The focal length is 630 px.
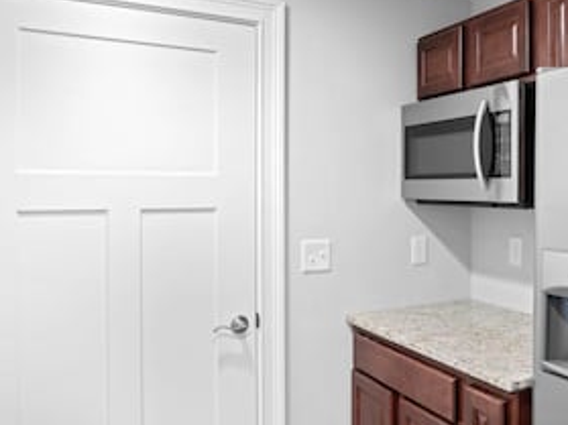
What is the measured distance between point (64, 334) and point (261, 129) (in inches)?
38.6

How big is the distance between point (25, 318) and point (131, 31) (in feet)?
3.34

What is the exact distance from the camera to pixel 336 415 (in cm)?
264

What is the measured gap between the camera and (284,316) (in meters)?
2.53

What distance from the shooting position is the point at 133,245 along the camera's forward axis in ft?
7.79

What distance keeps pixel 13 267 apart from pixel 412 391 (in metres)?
1.35

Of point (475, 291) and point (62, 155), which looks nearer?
point (62, 155)

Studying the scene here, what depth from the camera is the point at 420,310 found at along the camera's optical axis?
2.66 metres

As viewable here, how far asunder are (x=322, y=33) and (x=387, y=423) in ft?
5.09

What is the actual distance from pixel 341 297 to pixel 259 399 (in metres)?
0.50

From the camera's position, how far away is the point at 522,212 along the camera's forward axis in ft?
8.21

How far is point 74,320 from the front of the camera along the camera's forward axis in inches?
91.3

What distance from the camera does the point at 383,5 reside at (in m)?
2.68

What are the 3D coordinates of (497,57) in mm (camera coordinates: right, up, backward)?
(776, 565, -2190)

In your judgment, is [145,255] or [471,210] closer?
[145,255]

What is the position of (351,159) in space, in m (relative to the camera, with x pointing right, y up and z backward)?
(0.29, 0.22, -2.64)

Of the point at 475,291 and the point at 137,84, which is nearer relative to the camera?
the point at 137,84

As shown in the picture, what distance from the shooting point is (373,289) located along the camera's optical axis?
2.69 m

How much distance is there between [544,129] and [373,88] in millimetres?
1199

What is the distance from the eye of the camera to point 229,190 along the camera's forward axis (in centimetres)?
248

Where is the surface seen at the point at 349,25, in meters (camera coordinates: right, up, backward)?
(0.28, 0.78, -2.63)
